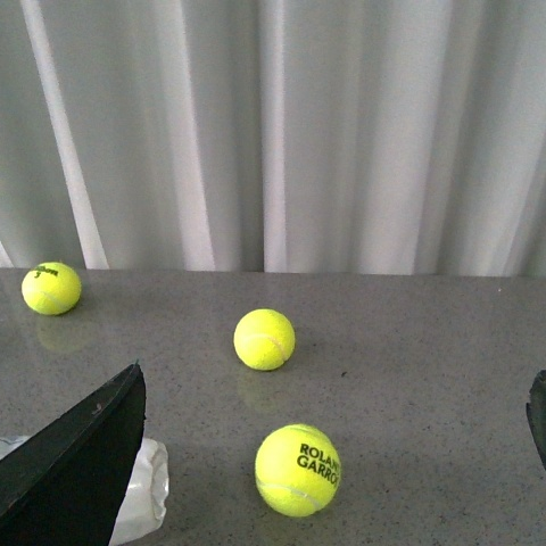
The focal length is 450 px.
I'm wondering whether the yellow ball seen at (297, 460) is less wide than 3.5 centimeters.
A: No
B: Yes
A
